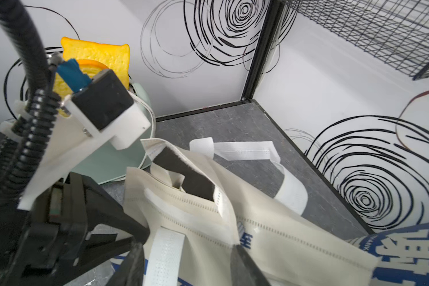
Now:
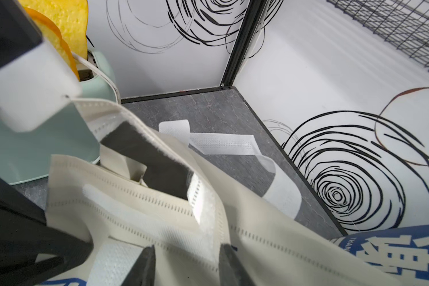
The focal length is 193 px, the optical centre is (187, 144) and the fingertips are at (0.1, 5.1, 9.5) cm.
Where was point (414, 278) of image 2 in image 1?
[428, 266]
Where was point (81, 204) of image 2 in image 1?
[142, 201]
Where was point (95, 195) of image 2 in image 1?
[151, 196]
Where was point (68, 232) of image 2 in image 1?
[136, 220]
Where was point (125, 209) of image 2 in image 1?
[171, 207]
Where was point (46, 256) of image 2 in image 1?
[121, 236]
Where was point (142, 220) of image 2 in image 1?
[182, 215]
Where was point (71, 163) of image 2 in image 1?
[137, 173]
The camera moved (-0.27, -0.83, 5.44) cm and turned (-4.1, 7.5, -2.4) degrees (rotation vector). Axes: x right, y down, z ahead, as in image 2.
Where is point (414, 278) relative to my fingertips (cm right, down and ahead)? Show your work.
Same point in image 1: (428, 266)
Lens distortion: small
Corrected for the turn = (428, 266) rotated by (4.1, -7.5, 2.4) degrees = (361, 241)
Parallax in x = 361 - 414 = -53 px
Pixels from centre = 361 - 187 = 174 px
Depth = (focal length · move right - pixels from centre · move ahead) / parallax = (193 · (-0.27) - 174 · 5.44) / (-53) = (-52.11 - 946.56) / (-53) = -998.67 / (-53) = 18.8 cm
Right of the camera ≈ 22.2 cm
Down from the camera ≈ 12.2 cm
Offset = (right, down, depth) - fingertips = (22.2, 12.2, 18.8) - (0.1, 5.1, 9.5) = (22.1, 7.1, 9.3) cm
Would the fingertips close on that exact spot? no
